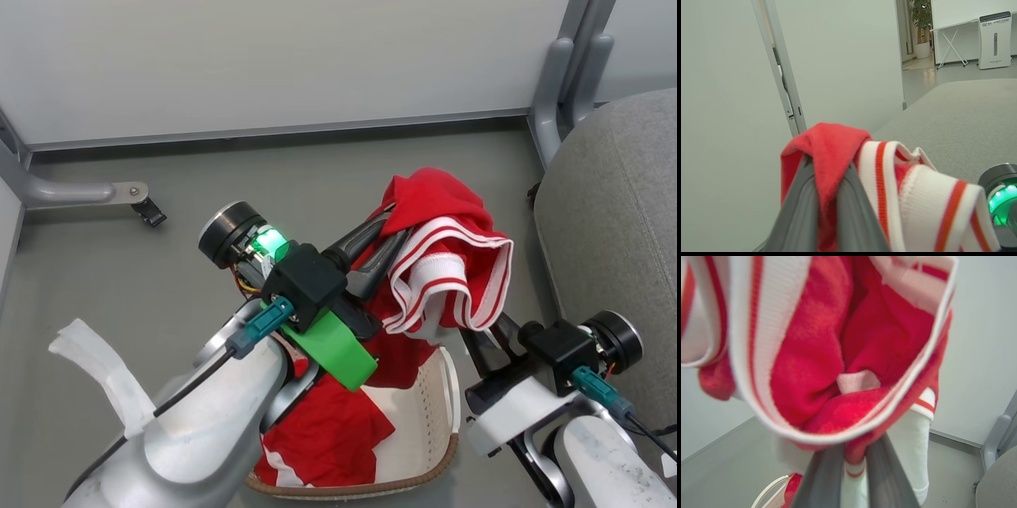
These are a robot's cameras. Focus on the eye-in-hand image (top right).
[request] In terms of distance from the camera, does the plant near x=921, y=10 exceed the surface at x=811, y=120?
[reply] yes
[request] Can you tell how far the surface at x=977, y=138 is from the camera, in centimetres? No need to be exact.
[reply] 60 cm
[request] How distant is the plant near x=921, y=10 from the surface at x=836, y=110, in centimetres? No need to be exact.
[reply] 445 cm
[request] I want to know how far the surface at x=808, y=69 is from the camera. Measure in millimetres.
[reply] 823 mm
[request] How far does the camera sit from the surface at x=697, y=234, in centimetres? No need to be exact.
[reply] 52 cm
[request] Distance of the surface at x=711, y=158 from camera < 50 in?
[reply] yes
